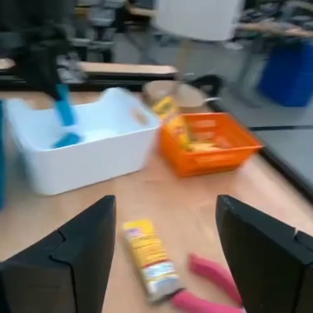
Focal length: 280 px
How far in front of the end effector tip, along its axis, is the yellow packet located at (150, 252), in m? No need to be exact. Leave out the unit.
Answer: 0.16
